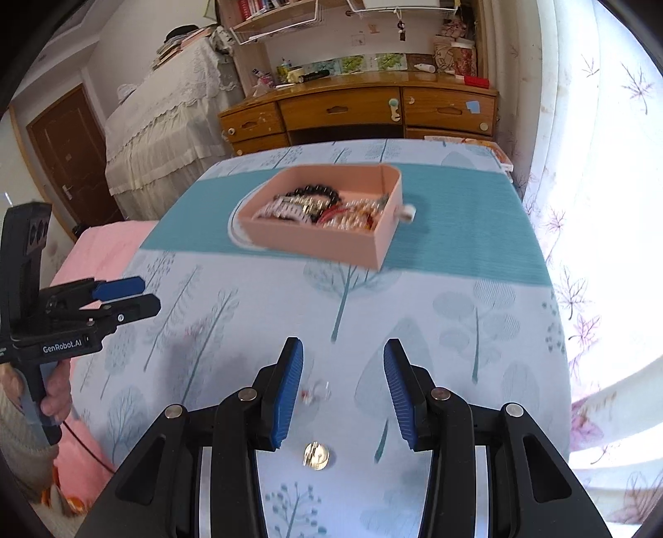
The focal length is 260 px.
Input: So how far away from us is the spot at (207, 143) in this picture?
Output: 1008 millimetres
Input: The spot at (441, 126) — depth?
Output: 731 millimetres
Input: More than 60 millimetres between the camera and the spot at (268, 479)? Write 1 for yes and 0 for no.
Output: 1
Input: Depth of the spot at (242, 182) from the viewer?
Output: 439 millimetres
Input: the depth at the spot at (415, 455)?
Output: 141 millimetres
